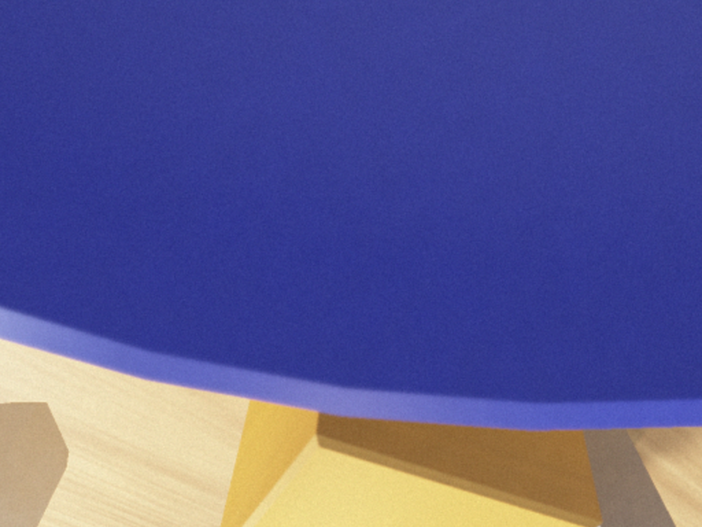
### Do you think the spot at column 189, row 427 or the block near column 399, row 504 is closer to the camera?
Looking at the spot at column 189, row 427 and the block near column 399, row 504, what sits nearer the lens is the block near column 399, row 504.

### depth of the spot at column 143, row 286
The depth of the spot at column 143, row 286 is 43 millimetres.

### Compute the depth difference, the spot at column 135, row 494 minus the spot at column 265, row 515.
In this image, the spot at column 135, row 494 is behind the spot at column 265, row 515 by roughly 73 millimetres.

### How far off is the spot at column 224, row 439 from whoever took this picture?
The z-distance from the camera to the spot at column 224, row 439 is 131 millimetres.

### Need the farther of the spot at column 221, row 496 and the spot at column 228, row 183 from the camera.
Ranking the spot at column 221, row 496 and the spot at column 228, row 183 by depth, the farther comes out as the spot at column 221, row 496.

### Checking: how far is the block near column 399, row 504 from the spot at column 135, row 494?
distance from the block near column 399, row 504 to the spot at column 135, row 494 is roughly 96 millimetres

